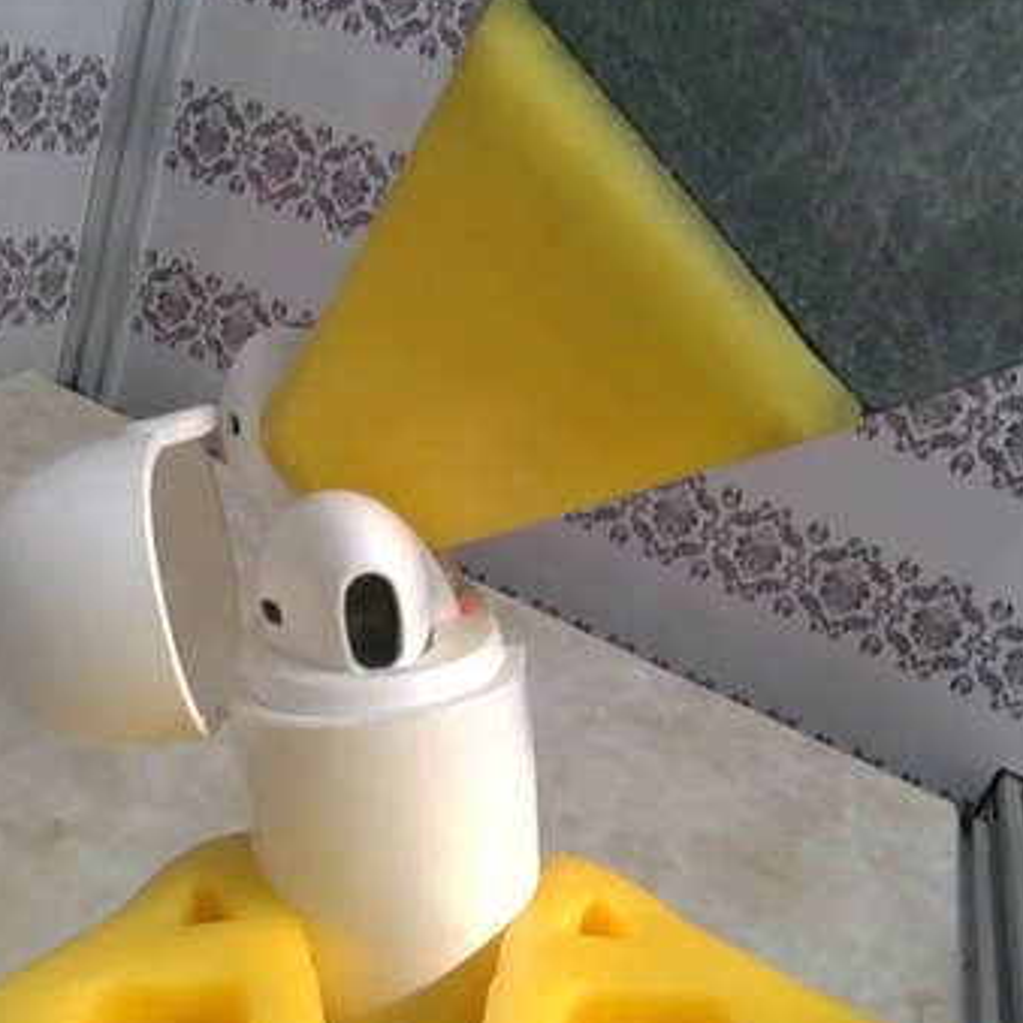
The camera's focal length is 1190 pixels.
> To bring the white domed lid at x=92, y=589 horizontally closer to the seated earbud at x=360, y=595, is moving it leftward in the image the wrong way?
Yes.
> To approach the seated earbud at x=360, y=595 from the side facing the white domed lid at x=92, y=589, do I come in from the left or right, in the camera view?
Left.
